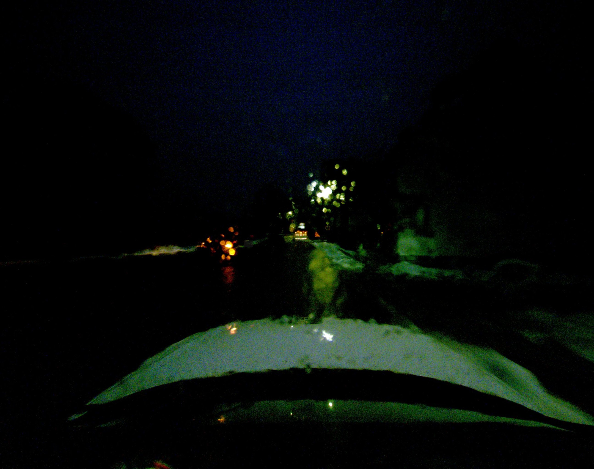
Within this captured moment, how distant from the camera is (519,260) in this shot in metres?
9.56

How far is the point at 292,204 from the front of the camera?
38291 mm

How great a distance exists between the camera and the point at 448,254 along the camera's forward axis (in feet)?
32.5

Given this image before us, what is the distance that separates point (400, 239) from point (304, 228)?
28.9m

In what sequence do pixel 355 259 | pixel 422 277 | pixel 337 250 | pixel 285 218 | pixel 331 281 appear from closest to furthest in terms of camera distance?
pixel 331 281
pixel 422 277
pixel 355 259
pixel 337 250
pixel 285 218

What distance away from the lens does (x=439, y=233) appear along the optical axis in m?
9.98

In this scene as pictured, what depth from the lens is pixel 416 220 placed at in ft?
33.1

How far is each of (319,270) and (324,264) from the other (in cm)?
176

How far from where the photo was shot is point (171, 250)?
73.9 feet

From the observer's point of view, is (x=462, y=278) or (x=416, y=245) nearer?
(x=462, y=278)

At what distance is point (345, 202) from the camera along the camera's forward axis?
110 feet

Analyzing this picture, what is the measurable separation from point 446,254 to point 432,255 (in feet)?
1.94

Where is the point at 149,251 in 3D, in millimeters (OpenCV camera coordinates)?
(-15325, 1821, 22513)

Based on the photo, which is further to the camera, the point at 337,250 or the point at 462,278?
the point at 337,250

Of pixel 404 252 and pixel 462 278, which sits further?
pixel 404 252

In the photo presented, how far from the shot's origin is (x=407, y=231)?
33.1 feet

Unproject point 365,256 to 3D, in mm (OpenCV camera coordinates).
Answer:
(3948, 1416, 13627)

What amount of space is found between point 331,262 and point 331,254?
3273mm

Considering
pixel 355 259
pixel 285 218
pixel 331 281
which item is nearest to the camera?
pixel 331 281

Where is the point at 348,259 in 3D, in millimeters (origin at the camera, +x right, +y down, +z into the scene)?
(2470, 1330, 11535)

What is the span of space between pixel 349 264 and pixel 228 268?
532 centimetres

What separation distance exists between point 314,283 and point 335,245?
52.3ft

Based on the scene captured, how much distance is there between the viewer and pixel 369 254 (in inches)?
600
